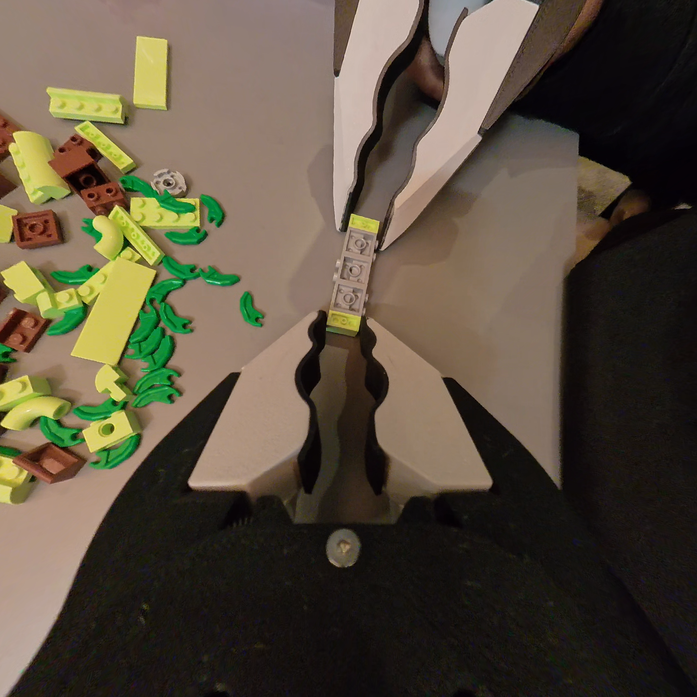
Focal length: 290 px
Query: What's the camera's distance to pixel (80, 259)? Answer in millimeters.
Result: 140 mm
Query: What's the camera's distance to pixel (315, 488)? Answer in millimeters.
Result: 134 mm
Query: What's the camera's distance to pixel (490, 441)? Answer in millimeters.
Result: 74 mm
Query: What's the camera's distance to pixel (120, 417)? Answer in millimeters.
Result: 121 mm
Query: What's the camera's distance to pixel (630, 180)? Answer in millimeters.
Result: 258 mm
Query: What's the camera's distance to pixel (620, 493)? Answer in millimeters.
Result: 139 mm
